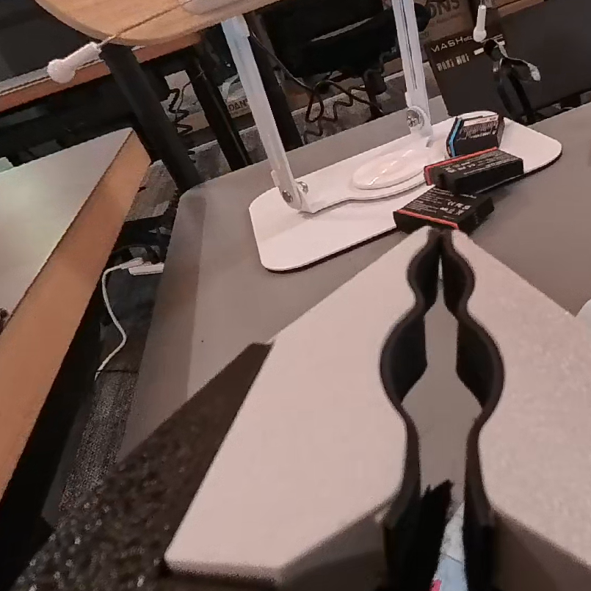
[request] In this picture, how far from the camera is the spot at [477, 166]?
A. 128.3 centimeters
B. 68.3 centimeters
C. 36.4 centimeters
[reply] C. 36.4 centimeters
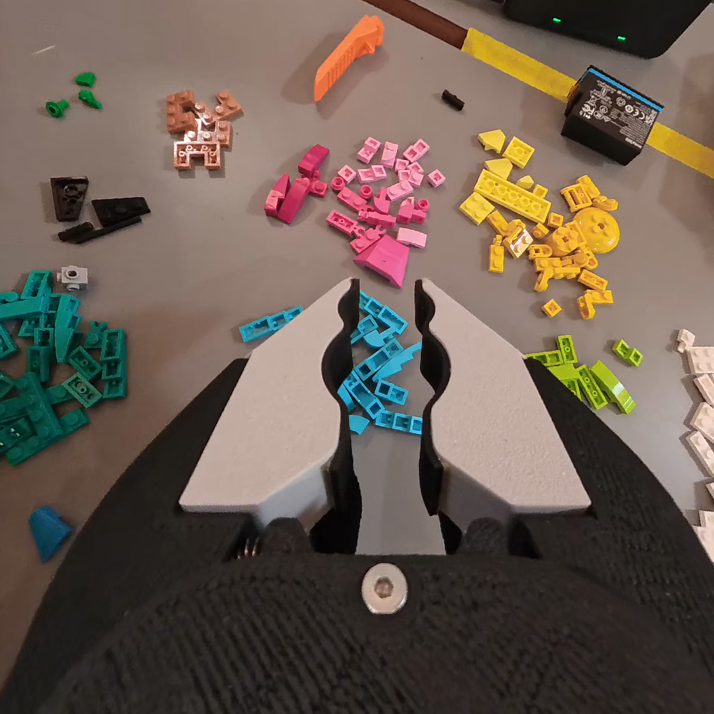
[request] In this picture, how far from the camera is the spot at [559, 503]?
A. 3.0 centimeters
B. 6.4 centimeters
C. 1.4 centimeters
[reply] B. 6.4 centimeters
